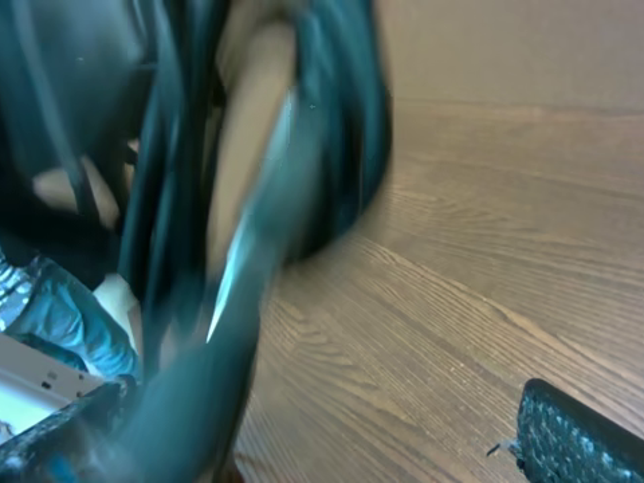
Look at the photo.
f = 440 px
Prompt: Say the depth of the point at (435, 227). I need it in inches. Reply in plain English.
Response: About 25.5 in from the camera.

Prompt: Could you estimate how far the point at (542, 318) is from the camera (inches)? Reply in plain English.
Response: Around 17.7 in.

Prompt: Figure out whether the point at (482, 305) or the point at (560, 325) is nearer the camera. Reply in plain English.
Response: The point at (560, 325), I think.

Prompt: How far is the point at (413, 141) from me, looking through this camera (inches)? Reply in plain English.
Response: 34.3 in or so.

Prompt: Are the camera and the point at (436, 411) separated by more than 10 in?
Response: yes

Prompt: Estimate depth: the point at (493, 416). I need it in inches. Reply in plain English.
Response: It's roughly 16.0 in from the lens.

